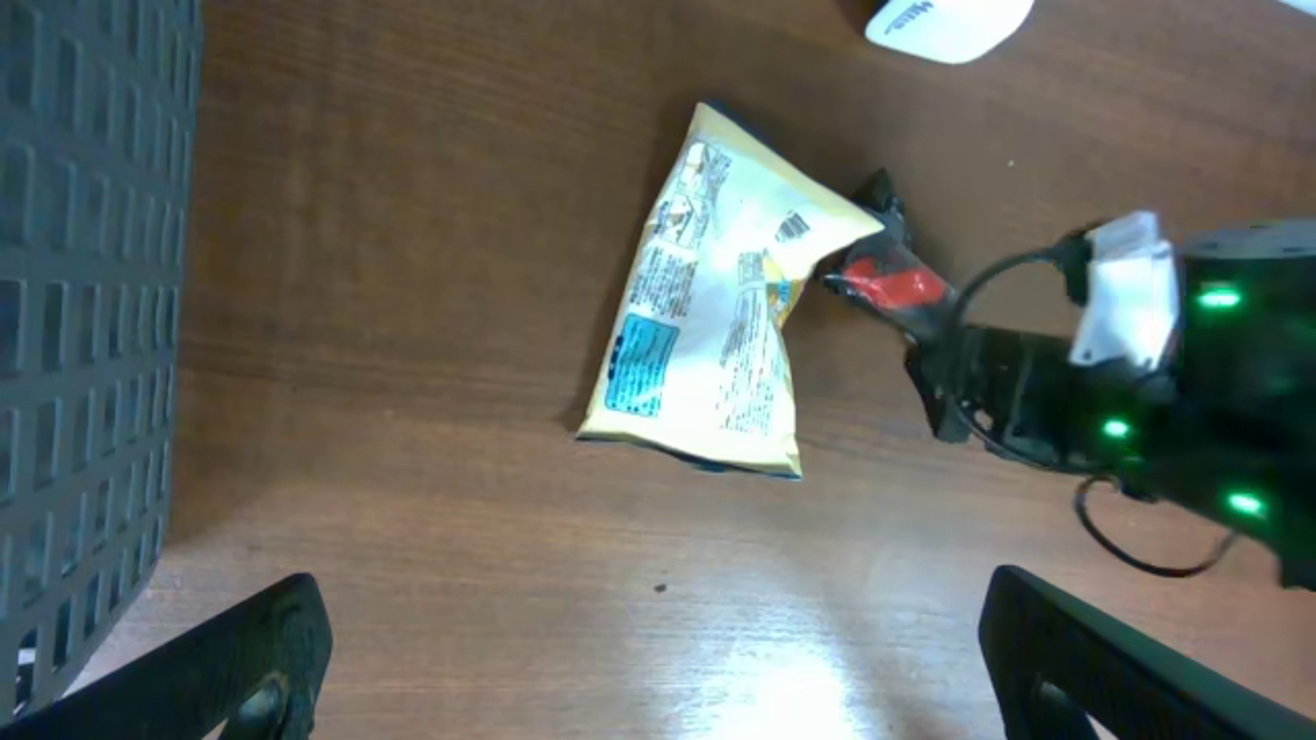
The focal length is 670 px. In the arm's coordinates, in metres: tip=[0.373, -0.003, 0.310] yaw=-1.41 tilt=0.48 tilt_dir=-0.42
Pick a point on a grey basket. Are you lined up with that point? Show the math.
Grey basket: at (97, 54)
Where the gripper would land: (514, 393)
Offset right in the picture ≈ -0.146 m
Offset up in the picture ≈ 0.130 m
Picture right, in the arm's axes = (cos(yaw), sin(yaw)) = (cos(-1.41), sin(-1.41)) = (0.160, -0.987)
Picture up, in the arm's axes = (-sin(yaw), cos(yaw)) = (0.987, 0.160)
Move = offset right * picture right + offset up * picture up = -0.146 * (0.160, -0.987) + 0.130 * (0.987, 0.160) = (0.105, 0.165) m
Target = tip + move = (0.373, -0.003) + (0.105, 0.165) = (0.478, 0.162) m
Distance to move = sqrt(0.105^2 + 0.165^2) = 0.196 m
Lined up (within 0.02 m)? 0.196 >= 0.02, so no
